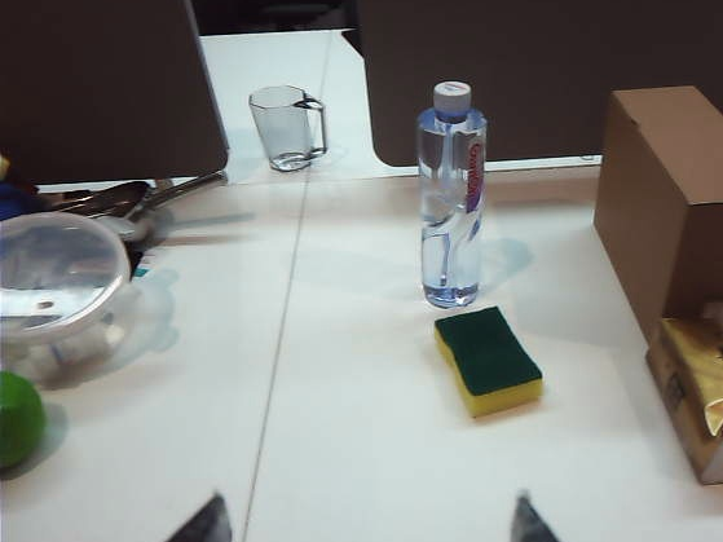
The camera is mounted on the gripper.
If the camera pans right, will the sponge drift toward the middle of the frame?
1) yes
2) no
1)
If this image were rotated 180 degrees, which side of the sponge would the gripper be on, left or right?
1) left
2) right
2)
